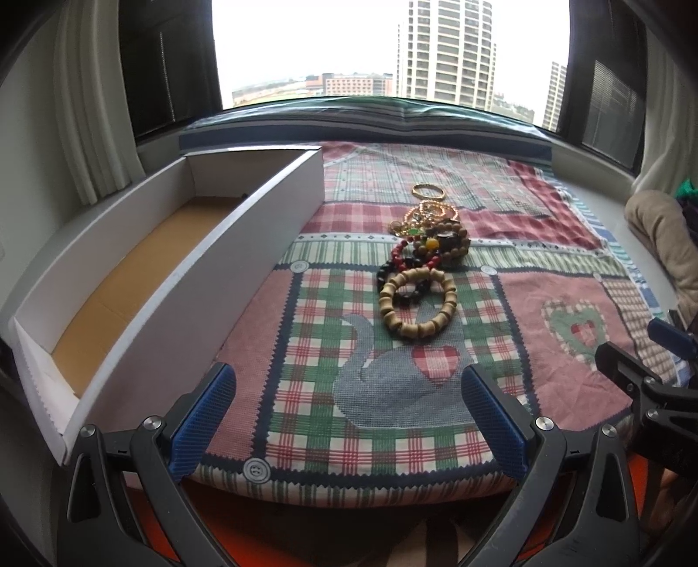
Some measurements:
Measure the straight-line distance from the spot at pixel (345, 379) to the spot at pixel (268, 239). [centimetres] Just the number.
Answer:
17.5
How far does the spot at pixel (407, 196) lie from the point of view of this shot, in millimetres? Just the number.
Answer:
448
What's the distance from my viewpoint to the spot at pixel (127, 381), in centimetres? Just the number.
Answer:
12.9
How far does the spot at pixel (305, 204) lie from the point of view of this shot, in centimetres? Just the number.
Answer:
36.4
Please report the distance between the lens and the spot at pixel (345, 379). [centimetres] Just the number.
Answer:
21.8
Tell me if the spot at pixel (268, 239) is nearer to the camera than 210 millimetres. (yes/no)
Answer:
no
